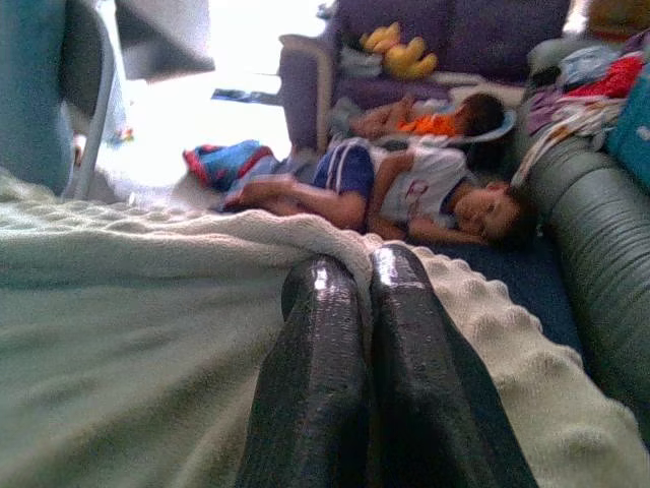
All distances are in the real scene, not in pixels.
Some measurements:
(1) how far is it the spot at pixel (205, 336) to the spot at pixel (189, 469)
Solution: 34 mm
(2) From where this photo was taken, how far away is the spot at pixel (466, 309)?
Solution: 119 mm
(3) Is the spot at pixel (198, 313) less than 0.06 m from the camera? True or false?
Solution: false
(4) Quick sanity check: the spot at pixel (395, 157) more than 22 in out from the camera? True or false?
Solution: true
